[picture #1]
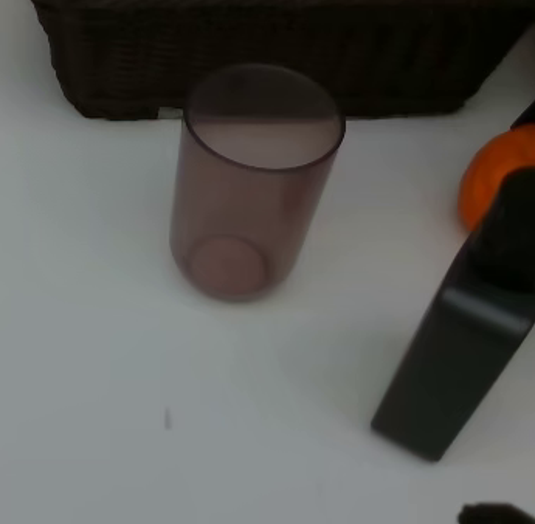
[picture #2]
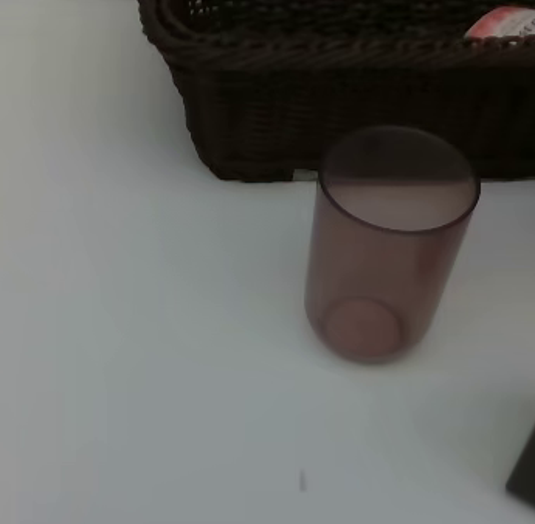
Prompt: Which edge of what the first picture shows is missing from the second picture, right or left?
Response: right

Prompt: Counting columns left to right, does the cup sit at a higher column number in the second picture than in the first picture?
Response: yes

